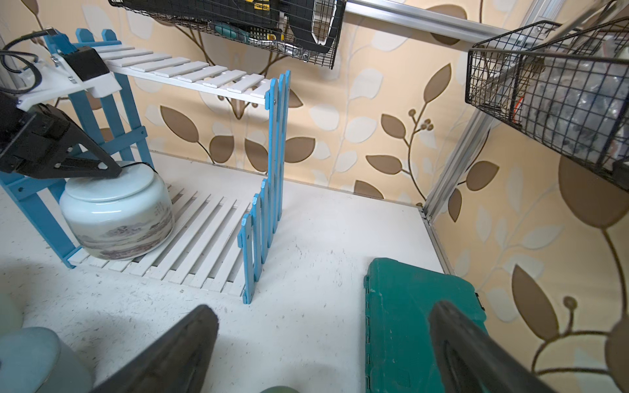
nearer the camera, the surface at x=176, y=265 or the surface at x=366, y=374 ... the surface at x=366, y=374
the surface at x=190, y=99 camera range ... 56 centimeters
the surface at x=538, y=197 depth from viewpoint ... 36 centimeters
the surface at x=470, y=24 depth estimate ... 43 centimeters
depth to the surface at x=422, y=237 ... 56 centimeters
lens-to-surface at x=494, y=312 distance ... 41 centimeters
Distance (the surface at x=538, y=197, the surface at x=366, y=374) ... 38 centimeters
